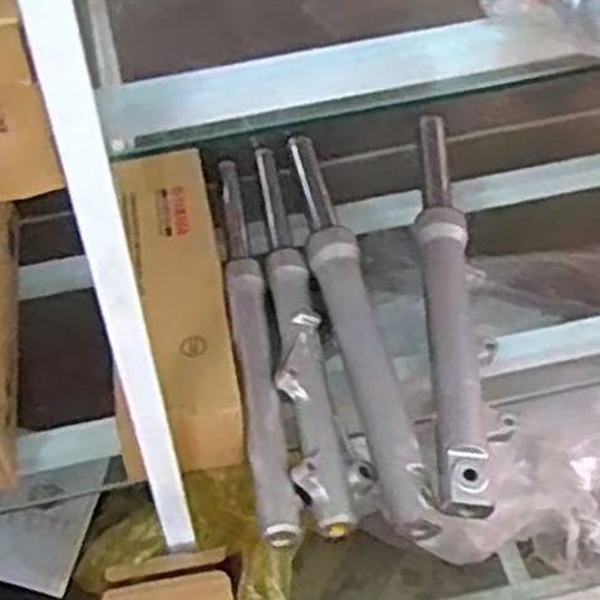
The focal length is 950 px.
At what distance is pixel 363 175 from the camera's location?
1.114m

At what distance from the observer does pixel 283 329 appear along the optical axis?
0.877 metres

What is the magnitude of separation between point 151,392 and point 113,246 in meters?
0.146

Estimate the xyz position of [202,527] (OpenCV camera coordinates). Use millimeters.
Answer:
(-107, 249, 1045)

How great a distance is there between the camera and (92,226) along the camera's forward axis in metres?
0.561

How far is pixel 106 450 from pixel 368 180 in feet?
1.462

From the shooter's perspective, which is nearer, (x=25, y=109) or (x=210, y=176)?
(x=25, y=109)

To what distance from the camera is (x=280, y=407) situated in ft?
2.798

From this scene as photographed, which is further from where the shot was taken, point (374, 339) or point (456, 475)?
point (374, 339)

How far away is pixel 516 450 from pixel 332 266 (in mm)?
260

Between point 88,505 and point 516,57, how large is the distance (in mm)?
785

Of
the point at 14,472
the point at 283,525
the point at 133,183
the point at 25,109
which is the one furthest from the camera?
the point at 133,183

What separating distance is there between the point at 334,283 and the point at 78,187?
1.342 feet

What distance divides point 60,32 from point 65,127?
0.188 feet

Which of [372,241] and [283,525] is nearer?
[283,525]

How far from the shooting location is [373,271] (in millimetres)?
1142

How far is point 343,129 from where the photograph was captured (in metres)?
1.100

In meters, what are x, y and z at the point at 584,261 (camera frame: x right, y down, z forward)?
(0.334, -0.046, 1.136)

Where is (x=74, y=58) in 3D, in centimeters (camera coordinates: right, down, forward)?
(-11.8, -12.6, 48.4)

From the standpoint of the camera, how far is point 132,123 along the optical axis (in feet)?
2.000

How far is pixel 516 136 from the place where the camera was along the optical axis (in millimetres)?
1105

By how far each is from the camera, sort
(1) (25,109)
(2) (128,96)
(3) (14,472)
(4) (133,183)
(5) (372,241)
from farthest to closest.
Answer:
(5) (372,241) > (4) (133,183) > (3) (14,472) > (2) (128,96) > (1) (25,109)

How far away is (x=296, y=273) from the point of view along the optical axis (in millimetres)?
931
